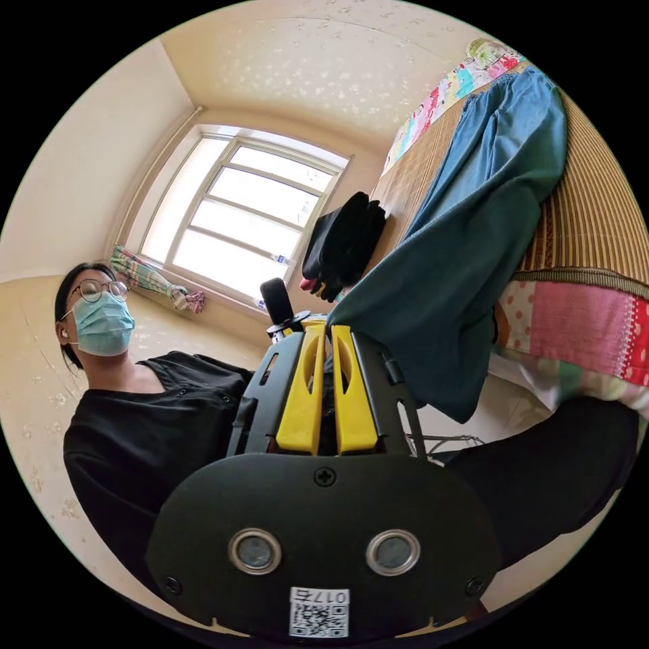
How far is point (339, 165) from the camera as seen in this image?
1.81 metres

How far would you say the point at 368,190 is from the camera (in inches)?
69.41

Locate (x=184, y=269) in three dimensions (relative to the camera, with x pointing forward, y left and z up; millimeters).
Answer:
(1924, 1774, 788)

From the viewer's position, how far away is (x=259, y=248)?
79.69 inches

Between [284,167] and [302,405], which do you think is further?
[284,167]

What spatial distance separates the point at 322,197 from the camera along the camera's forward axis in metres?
1.93

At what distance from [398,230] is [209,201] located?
2.51 m

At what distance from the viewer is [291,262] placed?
201.3cm

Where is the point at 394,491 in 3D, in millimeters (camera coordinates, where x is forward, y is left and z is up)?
(39, -19, -44)

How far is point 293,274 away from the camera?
202.5 centimetres

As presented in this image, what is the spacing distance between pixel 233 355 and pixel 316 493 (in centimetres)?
191.0

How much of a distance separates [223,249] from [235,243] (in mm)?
171

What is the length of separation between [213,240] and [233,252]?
1.081 ft

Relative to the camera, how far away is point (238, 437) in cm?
5.9

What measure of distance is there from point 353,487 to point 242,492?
0.102 feet

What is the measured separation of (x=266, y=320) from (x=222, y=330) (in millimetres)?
568

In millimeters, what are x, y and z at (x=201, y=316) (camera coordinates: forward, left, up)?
(1949, 1468, 188)

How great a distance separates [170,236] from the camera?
1847mm

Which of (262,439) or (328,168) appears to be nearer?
(262,439)

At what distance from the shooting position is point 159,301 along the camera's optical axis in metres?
1.75
